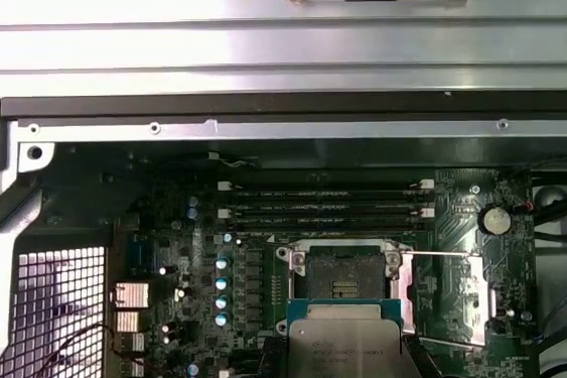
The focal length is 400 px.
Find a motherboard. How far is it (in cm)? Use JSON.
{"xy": [229, 245], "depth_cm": 30.5}
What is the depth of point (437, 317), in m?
0.30
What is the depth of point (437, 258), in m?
0.30
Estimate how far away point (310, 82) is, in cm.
33.1
